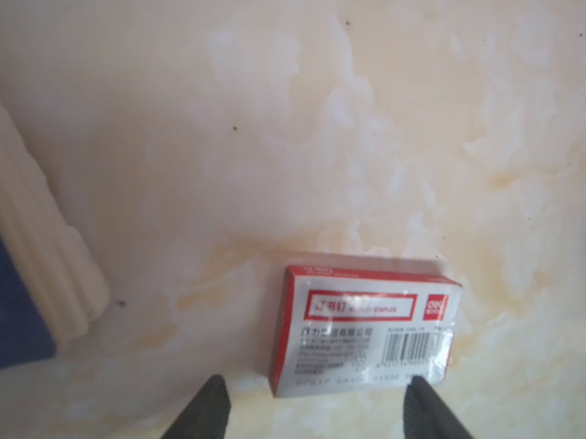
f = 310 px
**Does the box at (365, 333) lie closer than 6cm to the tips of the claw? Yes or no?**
Yes

